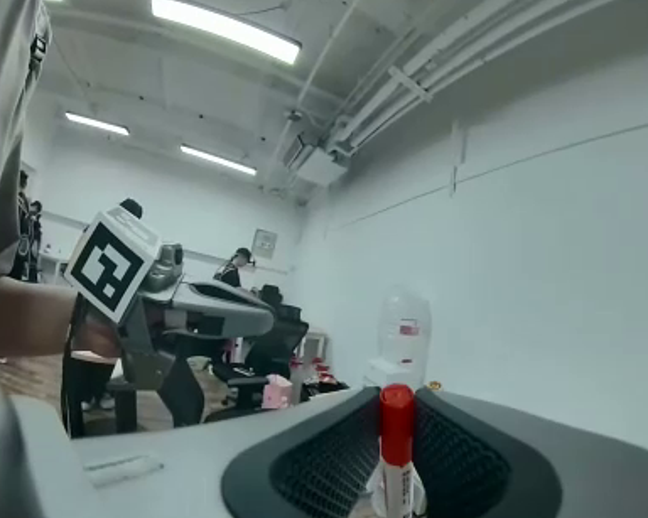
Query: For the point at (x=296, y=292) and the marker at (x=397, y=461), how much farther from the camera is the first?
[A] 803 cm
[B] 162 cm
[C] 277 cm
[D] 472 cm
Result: [D] 472 cm
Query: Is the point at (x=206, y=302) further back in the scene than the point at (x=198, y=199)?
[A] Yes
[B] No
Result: [B] No
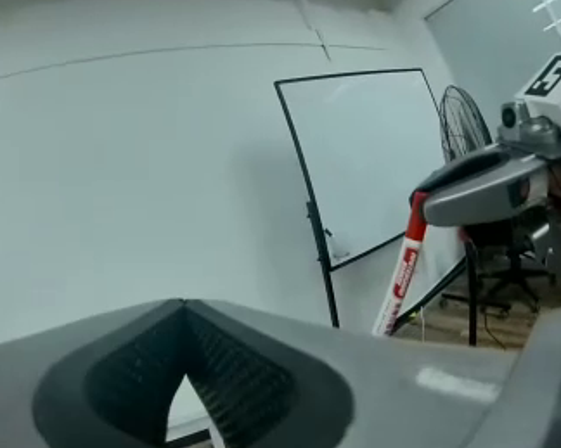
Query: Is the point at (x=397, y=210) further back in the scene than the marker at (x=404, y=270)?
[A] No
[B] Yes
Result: [B] Yes
